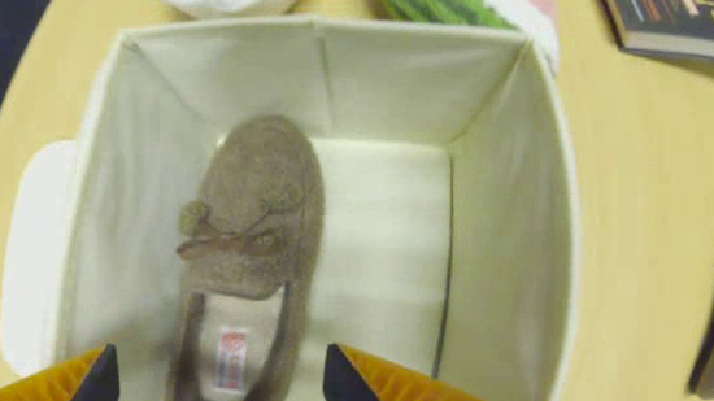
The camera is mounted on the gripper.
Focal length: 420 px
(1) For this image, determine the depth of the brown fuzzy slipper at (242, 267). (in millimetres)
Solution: 225 mm
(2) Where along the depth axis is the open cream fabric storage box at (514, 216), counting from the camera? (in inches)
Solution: 7.8 in
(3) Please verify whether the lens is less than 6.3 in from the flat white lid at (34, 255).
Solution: no
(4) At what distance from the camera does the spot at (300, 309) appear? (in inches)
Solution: 8.8 in
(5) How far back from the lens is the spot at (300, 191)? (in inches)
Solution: 9.7 in
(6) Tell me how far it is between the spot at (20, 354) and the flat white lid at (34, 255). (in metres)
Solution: 0.117 m
